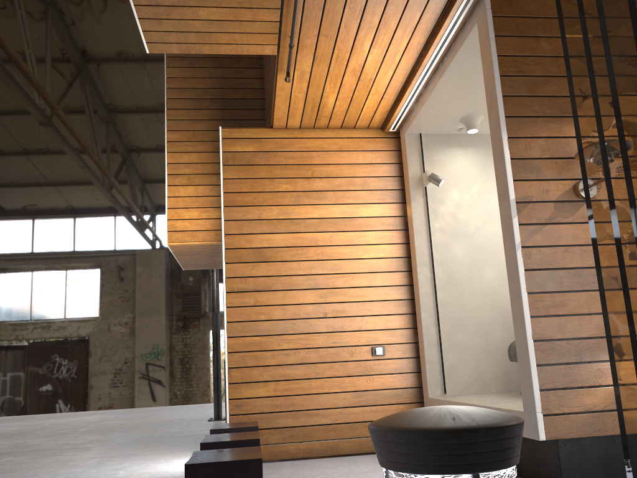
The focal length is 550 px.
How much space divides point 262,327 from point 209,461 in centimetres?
248

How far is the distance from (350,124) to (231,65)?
2.18 metres

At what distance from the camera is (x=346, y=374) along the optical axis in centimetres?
494

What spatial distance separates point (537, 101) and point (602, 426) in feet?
6.31

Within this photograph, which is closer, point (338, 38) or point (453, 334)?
point (338, 38)

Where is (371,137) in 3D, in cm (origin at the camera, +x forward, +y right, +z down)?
(541, 52, -127)

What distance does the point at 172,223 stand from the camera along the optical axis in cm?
620

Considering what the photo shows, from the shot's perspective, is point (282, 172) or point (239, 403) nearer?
point (239, 403)

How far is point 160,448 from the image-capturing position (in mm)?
6109

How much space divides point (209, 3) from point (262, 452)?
3498mm

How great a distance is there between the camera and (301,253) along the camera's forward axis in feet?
16.7

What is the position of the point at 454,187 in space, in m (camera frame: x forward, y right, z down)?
(5.21, 1.29, -0.75)

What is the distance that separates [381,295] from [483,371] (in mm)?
1135

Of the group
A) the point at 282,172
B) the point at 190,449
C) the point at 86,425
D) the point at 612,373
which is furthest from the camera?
the point at 86,425

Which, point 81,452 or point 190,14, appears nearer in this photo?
point 190,14

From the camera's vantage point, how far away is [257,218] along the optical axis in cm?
511

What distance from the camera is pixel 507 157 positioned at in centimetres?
326

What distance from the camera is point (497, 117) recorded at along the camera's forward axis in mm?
3330

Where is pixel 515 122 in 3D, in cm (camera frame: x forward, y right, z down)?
(331, 118, -86)

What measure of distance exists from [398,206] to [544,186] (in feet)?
6.99

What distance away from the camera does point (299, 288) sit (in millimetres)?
5040

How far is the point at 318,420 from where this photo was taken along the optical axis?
4842 millimetres

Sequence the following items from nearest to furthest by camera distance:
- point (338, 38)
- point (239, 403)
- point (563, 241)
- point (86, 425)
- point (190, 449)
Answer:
point (563, 241)
point (338, 38)
point (239, 403)
point (190, 449)
point (86, 425)
